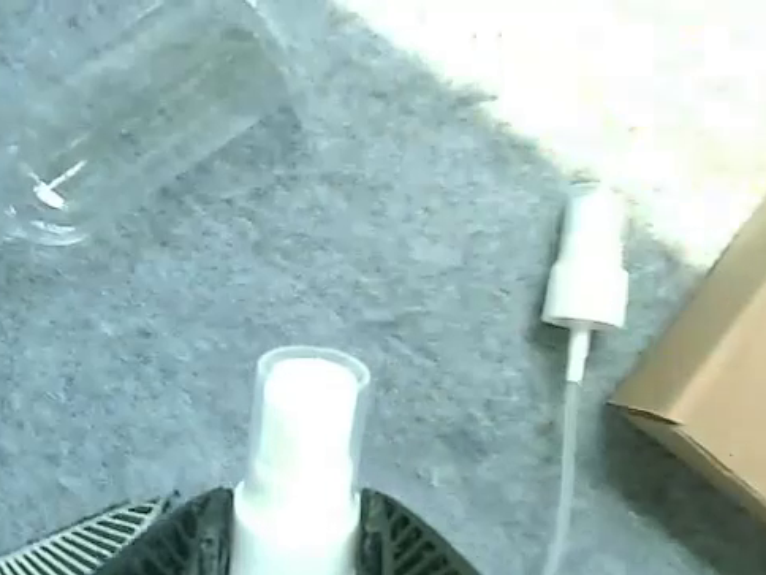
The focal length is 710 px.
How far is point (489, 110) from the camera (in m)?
0.222
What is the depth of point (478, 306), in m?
0.225
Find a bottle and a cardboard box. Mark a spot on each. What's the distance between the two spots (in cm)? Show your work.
Bottle: pixel (106, 127), depth ≈ 23.1 cm
Cardboard box: pixel (690, 371), depth ≈ 18.8 cm
Difference in the image plane ≈ 18.3 cm
Depth difference = 23.1 - 18.8 = 4.3 cm
Straight-line distance = √(difference in the image plane² + depth difference²) = √(18.3² + 4.3²) = 18.8 cm
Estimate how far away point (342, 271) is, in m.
0.228
